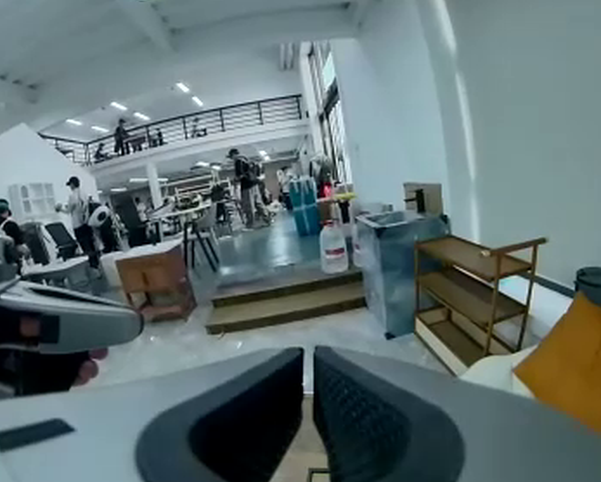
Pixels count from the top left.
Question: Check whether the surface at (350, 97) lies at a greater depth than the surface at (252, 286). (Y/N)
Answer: Y.

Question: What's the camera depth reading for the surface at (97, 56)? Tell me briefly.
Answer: Estimated at 1.98 meters.

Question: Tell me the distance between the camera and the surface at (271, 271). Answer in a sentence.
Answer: It's 2.90 meters away.

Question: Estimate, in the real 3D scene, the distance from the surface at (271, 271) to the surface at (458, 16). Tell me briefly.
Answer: Around 2.81 meters.

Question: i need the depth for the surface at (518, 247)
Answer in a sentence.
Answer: The camera is 0.86 meters from the surface at (518, 247).

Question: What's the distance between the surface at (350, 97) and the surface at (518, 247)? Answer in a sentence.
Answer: It comes to 2.88 meters.

